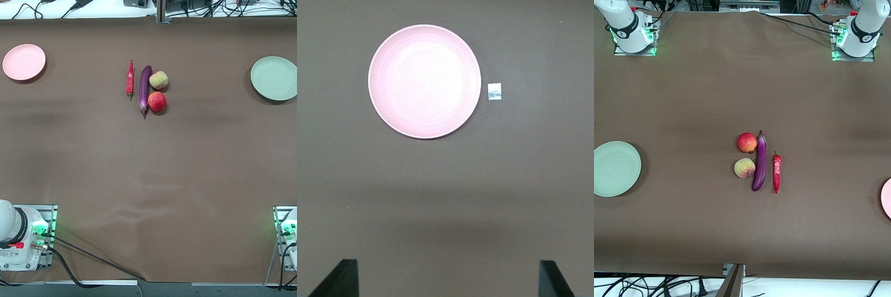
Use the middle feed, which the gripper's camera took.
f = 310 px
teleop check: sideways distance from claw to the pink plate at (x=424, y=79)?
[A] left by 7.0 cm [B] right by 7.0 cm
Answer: A
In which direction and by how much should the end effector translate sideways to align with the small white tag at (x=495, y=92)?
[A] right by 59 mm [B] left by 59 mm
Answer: A
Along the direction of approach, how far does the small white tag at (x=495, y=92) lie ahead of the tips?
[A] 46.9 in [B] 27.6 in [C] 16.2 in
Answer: C
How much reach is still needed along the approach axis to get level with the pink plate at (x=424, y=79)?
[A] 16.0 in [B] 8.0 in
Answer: A
